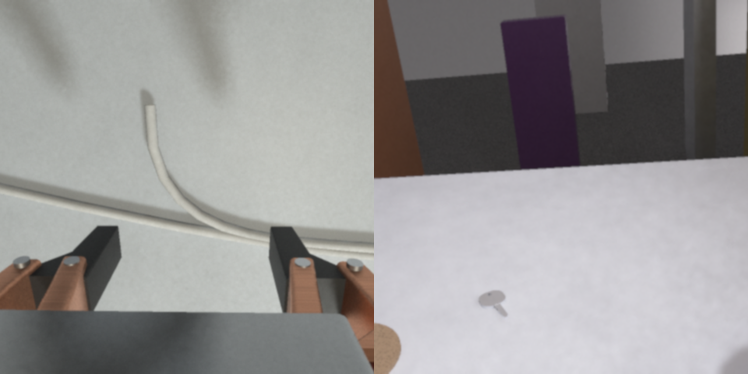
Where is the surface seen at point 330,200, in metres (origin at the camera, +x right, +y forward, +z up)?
(0.072, 0.165, -0.006)

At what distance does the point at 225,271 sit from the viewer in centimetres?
18.6

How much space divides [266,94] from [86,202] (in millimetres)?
106

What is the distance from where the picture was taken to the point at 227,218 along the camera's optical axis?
176 millimetres

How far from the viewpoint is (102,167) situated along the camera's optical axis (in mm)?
176

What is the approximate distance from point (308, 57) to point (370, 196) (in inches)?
2.90

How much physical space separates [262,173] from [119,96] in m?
0.078

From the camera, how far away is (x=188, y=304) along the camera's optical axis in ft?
0.644

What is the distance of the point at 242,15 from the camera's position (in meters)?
0.145

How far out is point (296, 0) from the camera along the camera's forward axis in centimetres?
14.0

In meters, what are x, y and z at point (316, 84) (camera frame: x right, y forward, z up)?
(0.058, 0.150, 0.046)

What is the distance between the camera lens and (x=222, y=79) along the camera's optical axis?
15.5 centimetres

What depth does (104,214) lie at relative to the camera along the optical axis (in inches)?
7.04

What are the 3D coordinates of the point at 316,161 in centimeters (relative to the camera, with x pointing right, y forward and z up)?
(6.2, 16.0, 1.3)

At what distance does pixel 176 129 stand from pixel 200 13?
2.04 inches

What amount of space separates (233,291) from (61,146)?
0.391ft

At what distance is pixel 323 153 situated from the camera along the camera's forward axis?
0.521 ft
